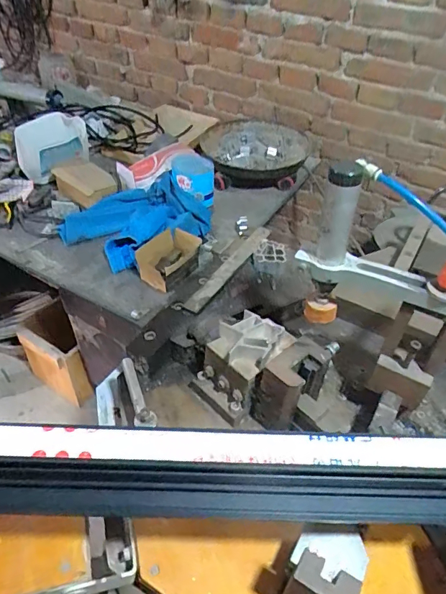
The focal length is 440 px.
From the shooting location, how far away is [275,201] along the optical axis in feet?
4.465

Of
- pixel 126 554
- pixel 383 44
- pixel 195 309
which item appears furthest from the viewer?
pixel 383 44

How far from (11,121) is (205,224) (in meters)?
0.930

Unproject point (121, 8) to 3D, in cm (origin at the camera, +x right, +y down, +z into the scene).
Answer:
(-37.9, -107.3, 165.4)

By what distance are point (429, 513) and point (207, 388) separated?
1.041 feet

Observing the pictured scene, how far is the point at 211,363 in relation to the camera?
0.635 metres

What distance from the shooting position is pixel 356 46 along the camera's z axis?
130.0cm

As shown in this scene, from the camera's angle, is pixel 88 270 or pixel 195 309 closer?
pixel 195 309

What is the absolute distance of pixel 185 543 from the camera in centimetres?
51.2

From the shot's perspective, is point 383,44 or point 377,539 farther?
point 383,44

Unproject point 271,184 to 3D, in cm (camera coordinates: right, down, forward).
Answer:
(14.5, -33.6, 132.5)

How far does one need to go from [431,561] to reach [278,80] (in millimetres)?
1381

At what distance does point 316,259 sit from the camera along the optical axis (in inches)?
21.31

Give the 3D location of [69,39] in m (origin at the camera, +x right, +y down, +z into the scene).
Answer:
(-0.584, -0.977, 1.688)

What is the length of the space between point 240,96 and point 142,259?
834 millimetres

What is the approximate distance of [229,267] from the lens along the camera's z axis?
0.805 meters

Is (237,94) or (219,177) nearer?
(219,177)

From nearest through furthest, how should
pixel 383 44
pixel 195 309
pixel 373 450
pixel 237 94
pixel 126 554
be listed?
pixel 373 450 → pixel 126 554 → pixel 195 309 → pixel 383 44 → pixel 237 94

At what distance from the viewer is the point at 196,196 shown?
116.3 cm

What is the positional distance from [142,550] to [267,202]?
1050 mm

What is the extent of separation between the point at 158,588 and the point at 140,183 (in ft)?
3.353

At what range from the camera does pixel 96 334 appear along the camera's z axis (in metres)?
1.357

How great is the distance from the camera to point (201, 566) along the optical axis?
0.496 metres
